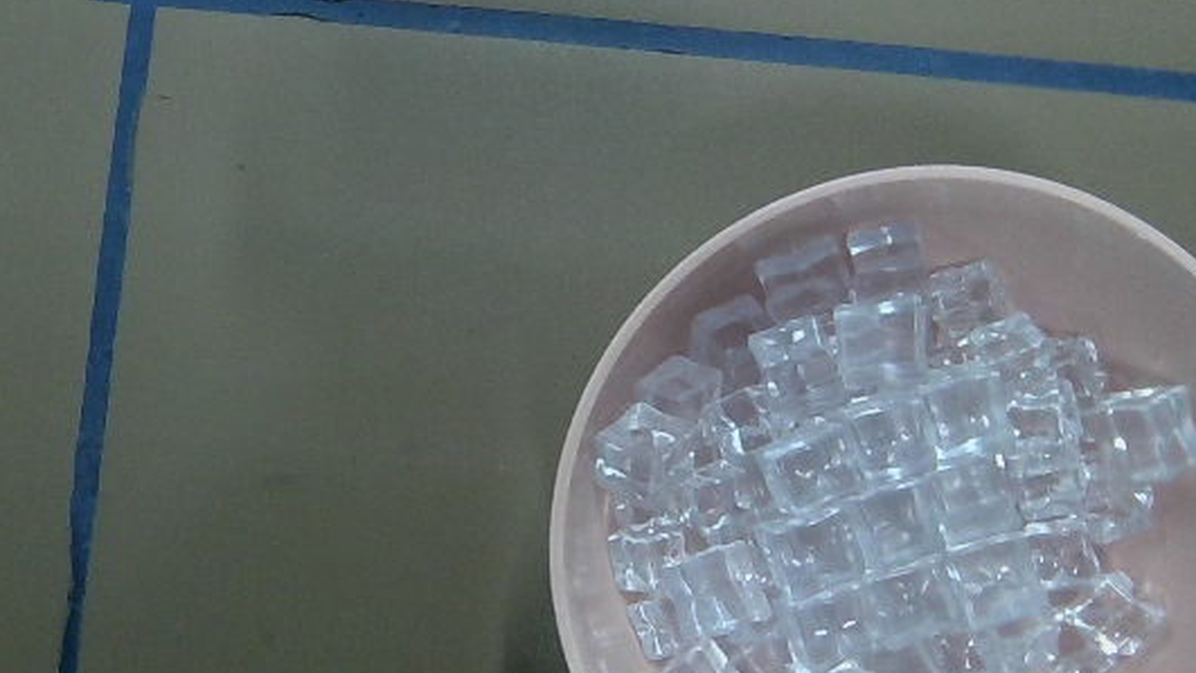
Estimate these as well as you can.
How much distance separates the camera from the ice at (879, 331) in centimetres?
30.4 cm, roughly.
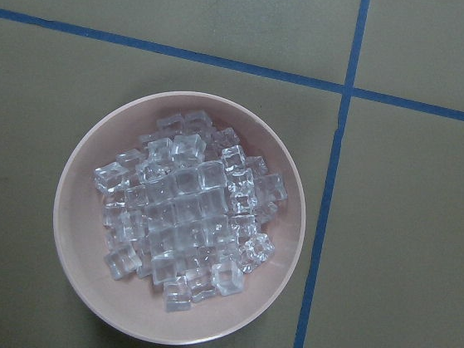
How much distance separates the camera from the ice at (228, 277) in centimetres?
35.2 cm, roughly.
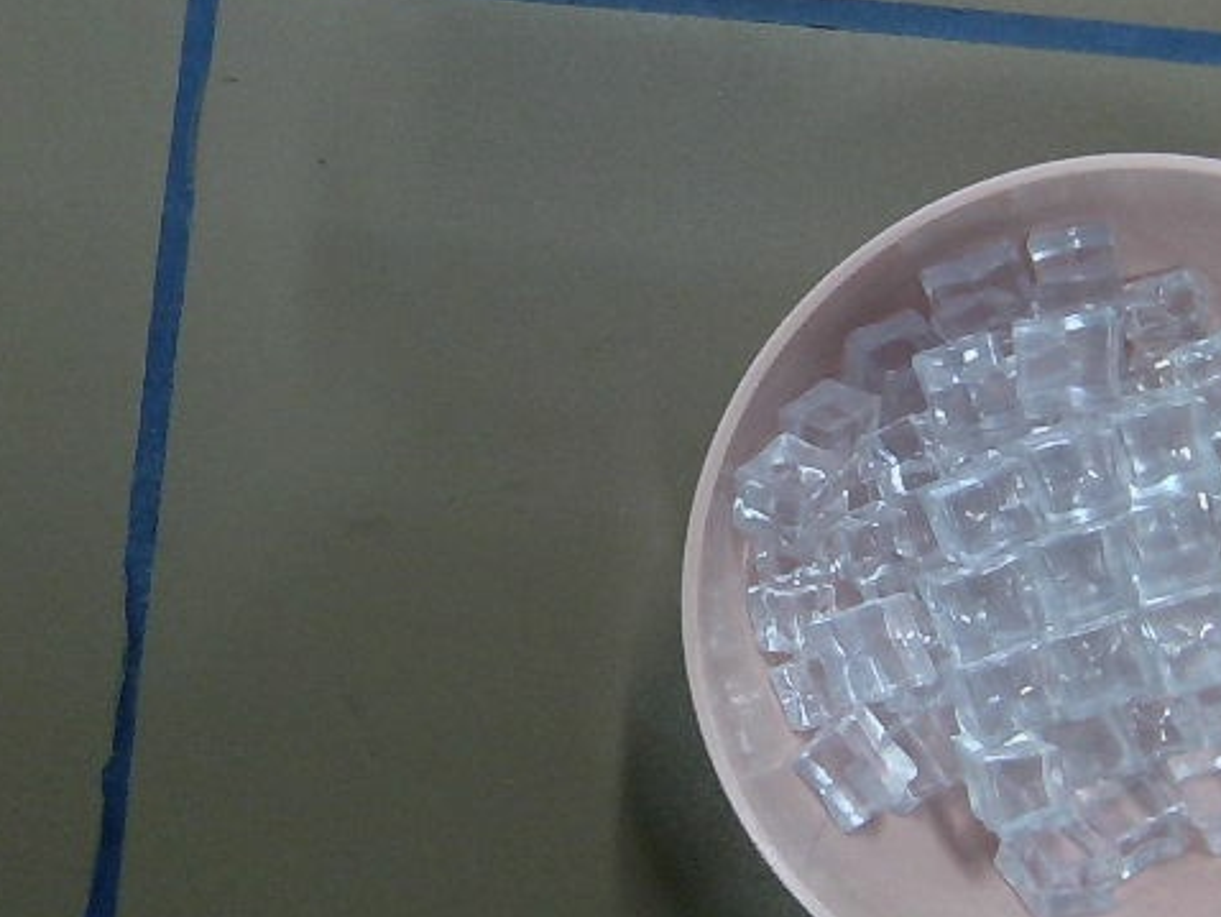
How much distance separates the camera from the ice at (979, 289) in centimetres?
30.6 cm, roughly.
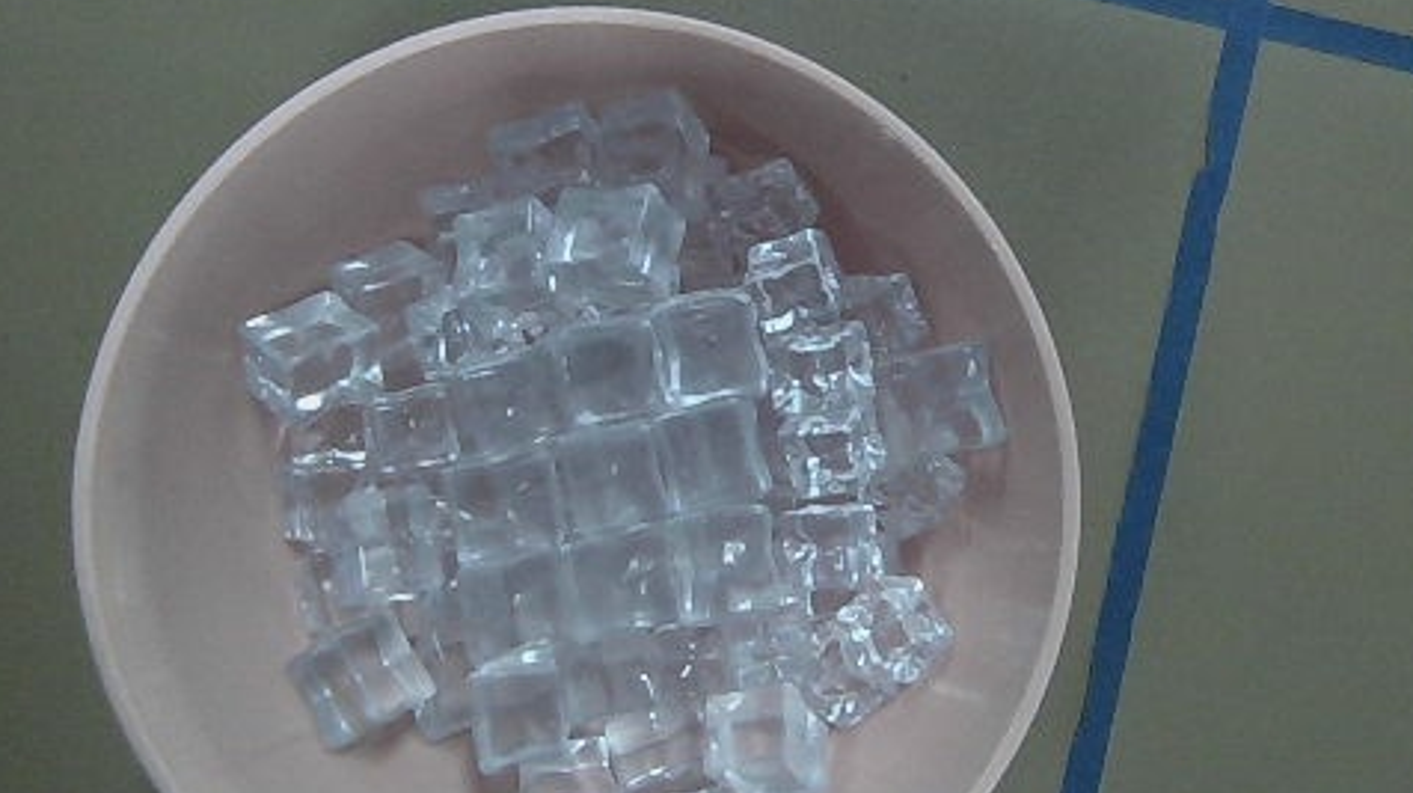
How much distance separates the camera from the ice at (360, 675) in centimetres?
32.4 cm, roughly.
